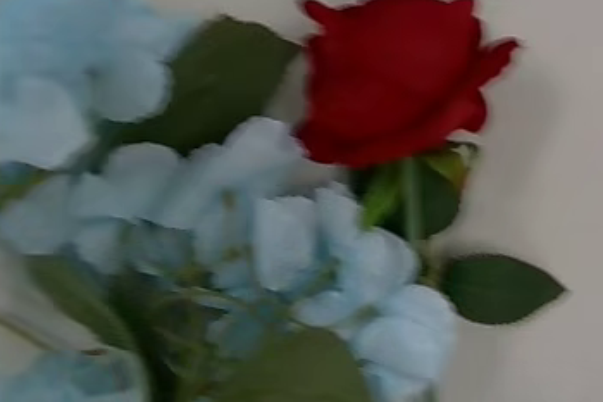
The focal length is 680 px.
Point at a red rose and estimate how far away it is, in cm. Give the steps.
Location: (383, 78)
Endpoints: (311, 76), (485, 83)
Apparent size = sqrt((485 - 311)^2 + (83 - 76)^2) = 174 px
Real size ≈ 6.5 cm
Distance = focal length * real size / apparent size = 680 * 6.5 / 174 = 25.4 cm
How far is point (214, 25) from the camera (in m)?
0.29
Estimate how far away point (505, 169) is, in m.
0.30
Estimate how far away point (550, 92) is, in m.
0.29
